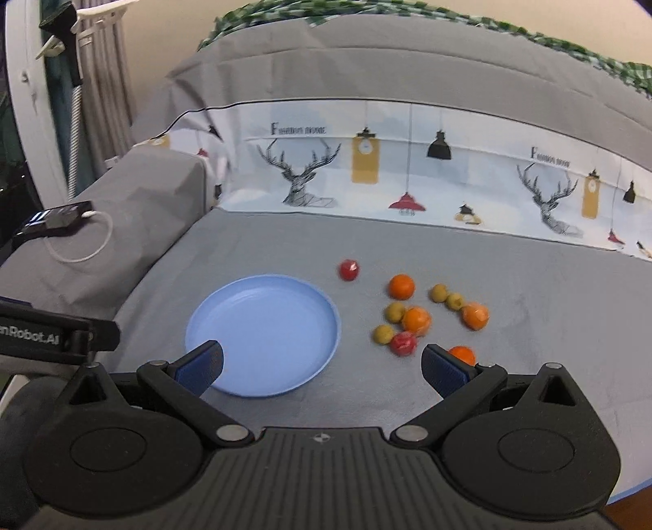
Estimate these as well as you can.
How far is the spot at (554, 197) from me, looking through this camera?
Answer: Roughly 57.9 cm.
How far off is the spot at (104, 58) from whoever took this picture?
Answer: Roughly 57.9 cm.
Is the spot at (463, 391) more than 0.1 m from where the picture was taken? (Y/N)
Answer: N.
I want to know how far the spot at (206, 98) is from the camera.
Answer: Roughly 62.6 cm.
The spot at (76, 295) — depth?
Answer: Roughly 30.7 cm.
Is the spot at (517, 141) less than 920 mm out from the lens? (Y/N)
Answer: Y.
